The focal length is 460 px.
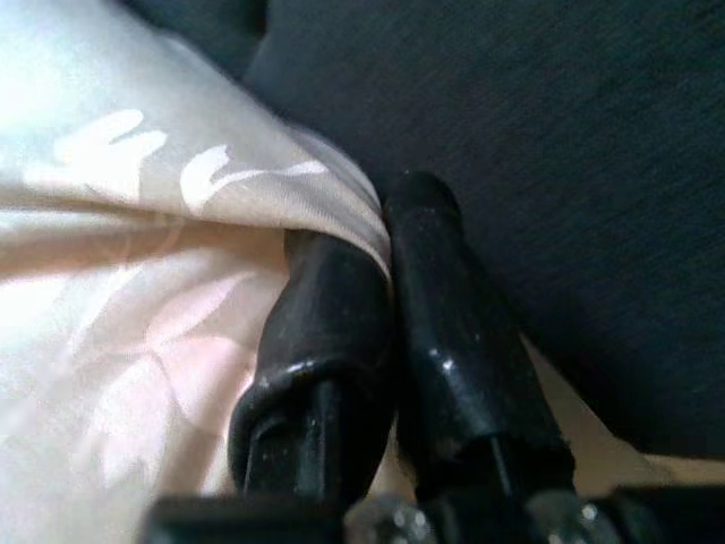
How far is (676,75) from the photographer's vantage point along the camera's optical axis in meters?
0.114

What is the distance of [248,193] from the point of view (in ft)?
0.243

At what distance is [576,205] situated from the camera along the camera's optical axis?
147 mm

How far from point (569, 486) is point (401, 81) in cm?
15.5

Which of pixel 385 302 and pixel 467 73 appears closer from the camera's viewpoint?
pixel 385 302

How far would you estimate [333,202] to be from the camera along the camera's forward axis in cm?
7.4

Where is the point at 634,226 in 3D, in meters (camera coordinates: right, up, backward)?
(0.083, 0.013, -0.137)

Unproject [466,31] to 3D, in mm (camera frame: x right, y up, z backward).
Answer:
(34, 80, -150)

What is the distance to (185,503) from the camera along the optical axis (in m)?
0.048

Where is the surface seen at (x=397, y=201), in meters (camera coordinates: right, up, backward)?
(0.006, 0.012, -0.081)

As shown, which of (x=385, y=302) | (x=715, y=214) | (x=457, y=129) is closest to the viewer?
(x=385, y=302)

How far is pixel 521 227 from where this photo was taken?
0.543 ft

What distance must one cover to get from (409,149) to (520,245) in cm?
5.9

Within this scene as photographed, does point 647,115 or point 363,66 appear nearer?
point 647,115

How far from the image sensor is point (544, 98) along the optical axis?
14.1 centimetres

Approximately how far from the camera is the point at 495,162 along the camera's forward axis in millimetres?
162

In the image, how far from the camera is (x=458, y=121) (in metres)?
0.166

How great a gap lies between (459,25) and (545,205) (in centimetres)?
6.8

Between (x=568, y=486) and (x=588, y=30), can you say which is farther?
(x=588, y=30)

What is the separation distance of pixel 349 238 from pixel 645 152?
10.4 cm

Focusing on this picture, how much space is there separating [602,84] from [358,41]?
0.323ft

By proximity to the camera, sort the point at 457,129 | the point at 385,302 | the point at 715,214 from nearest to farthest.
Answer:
1. the point at 385,302
2. the point at 715,214
3. the point at 457,129
